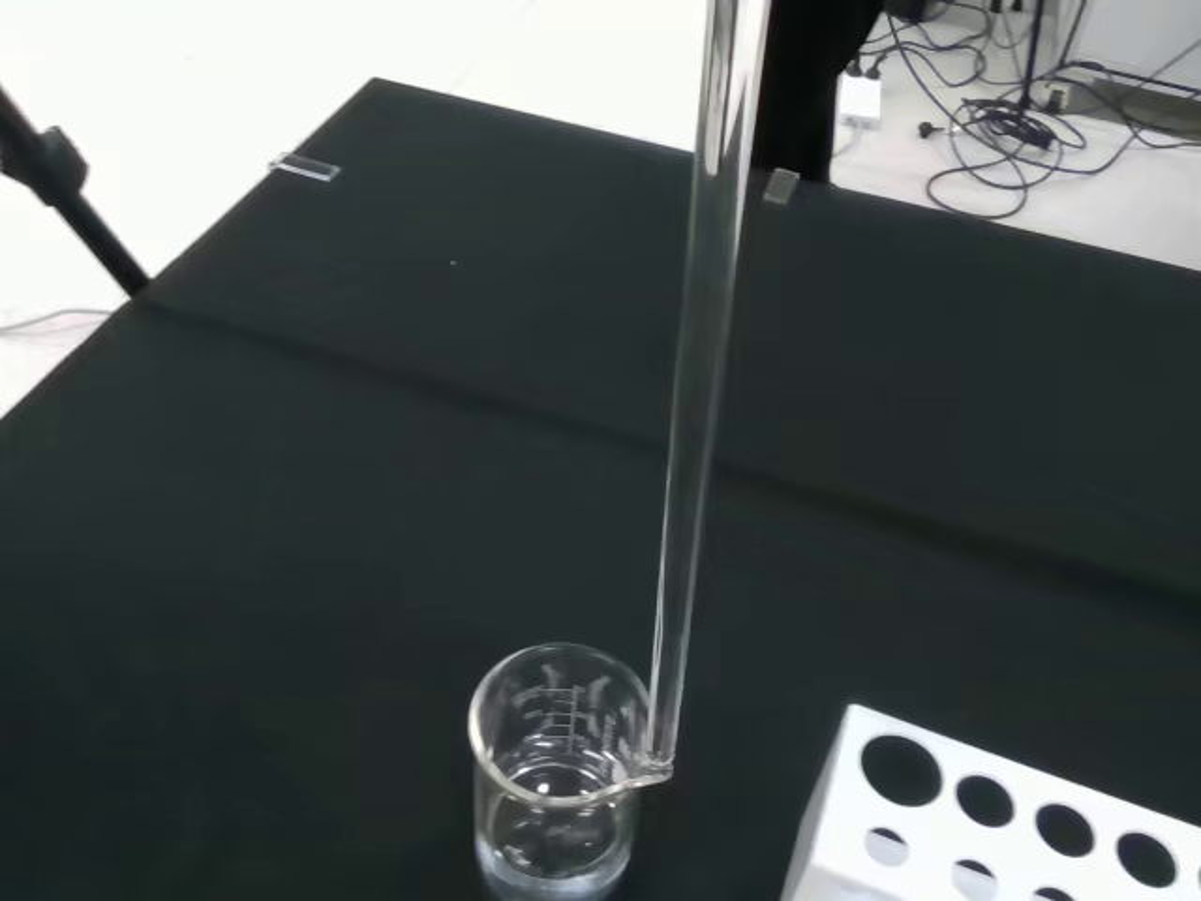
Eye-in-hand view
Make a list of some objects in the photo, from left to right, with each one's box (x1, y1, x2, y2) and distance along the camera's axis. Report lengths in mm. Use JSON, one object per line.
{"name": "black tripod leg", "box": [0, 88, 148, 295], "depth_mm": 688}
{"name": "glass beaker", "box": [469, 644, 647, 901], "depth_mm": 469}
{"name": "white power adapter", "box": [837, 73, 882, 130], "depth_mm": 2497}
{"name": "black cable", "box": [897, 39, 1201, 220], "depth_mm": 2419}

